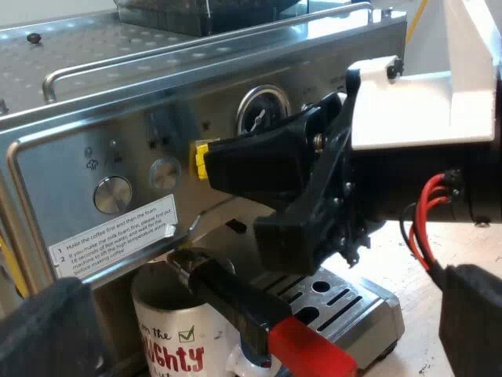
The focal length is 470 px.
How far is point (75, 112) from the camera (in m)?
0.209
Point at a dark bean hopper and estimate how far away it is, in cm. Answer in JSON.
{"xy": [180, 12], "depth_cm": 33.0}
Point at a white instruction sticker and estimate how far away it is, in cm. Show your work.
Pixel: (114, 239)
Opposite edges: (55, 267), (176, 215)
Size in the image = √((176 - 55)² + (267 - 215)²) = 132 px
True size ≈ 6.7 cm
Distance = focal length · true size / size in the image = 470 · 6.7 / 132 = 23.9 cm
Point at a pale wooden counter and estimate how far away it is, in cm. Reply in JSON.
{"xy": [408, 267], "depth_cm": 60.2}
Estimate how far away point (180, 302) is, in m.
0.347
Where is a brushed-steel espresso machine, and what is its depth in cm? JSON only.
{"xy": [118, 118], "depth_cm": 22.3}
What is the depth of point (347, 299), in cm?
47.1
